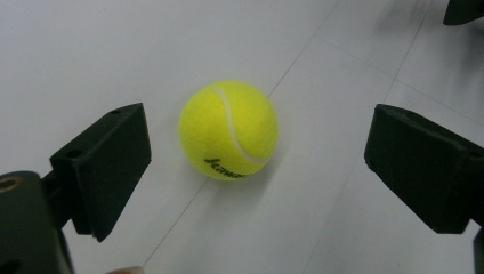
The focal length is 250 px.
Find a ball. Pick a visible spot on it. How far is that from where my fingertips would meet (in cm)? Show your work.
Where the fingertips would meet: pixel (252, 126), depth ≈ 10.8 cm
Ball: pixel (228, 130), depth ≈ 14.0 cm
Ahead = object depth - fingertip depth = 14.0 - 10.8 = 3.2 cm
Right of the fingertips ≈ -1.2 cm
Down from the fingertips ≈ 0.1 cm
Straight-line distance = √(ahead² + right² + down²) = √(3.2² + (-1.2)² + 0.1²) = 3.4 cm
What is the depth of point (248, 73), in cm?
23.4
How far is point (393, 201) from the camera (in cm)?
19.7
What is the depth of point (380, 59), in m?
0.26
